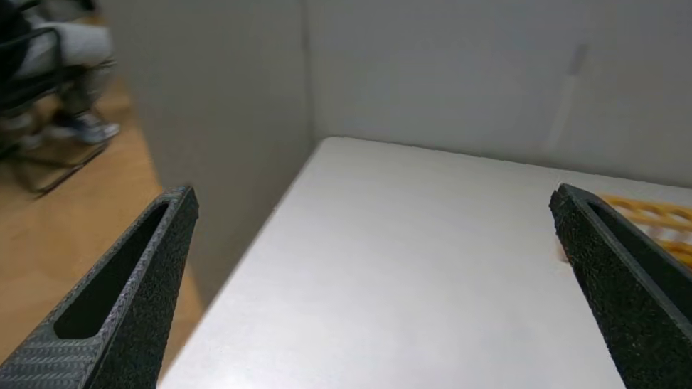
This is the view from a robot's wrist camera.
closer one? the spot at pixel [141, 165] / the spot at pixel [250, 346] Answer: spot at pixel [250, 346]
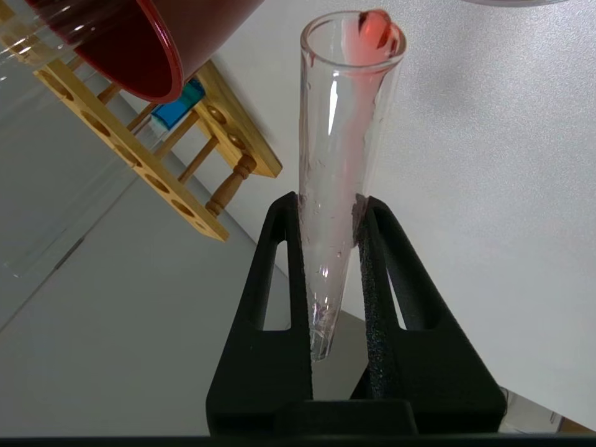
closer one? the spot at pixel [176, 187] / the spot at pixel [487, 133] Answer: spot at pixel [487, 133]
